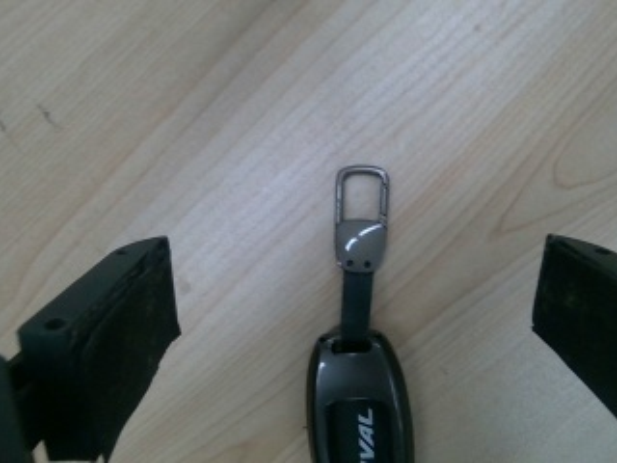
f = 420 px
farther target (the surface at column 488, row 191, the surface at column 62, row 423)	the surface at column 488, row 191
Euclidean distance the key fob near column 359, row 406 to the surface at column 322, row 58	140 mm
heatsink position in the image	not in frame
